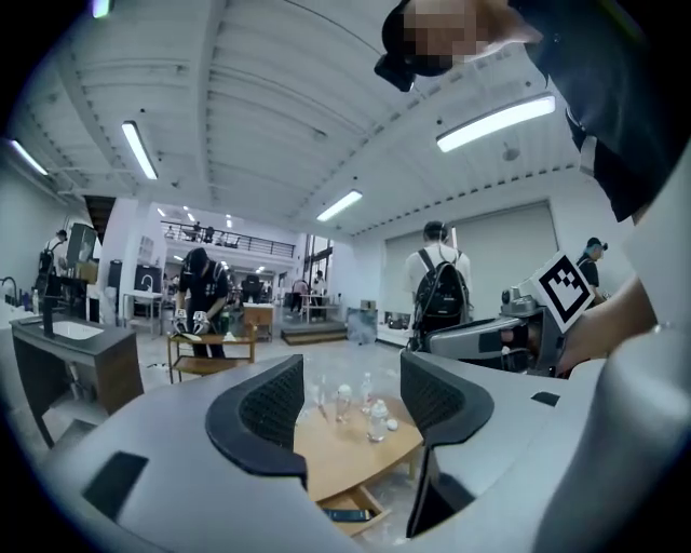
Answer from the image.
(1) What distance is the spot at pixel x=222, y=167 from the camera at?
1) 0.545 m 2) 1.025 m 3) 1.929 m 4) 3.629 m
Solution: 3) 1.929 m
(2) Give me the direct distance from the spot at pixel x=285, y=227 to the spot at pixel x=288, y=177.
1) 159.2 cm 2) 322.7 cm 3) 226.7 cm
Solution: 1) 159.2 cm
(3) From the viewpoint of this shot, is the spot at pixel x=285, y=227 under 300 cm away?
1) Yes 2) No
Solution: 2) No
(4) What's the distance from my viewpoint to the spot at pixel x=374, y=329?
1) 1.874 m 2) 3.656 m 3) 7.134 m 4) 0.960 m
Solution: 2) 3.656 m
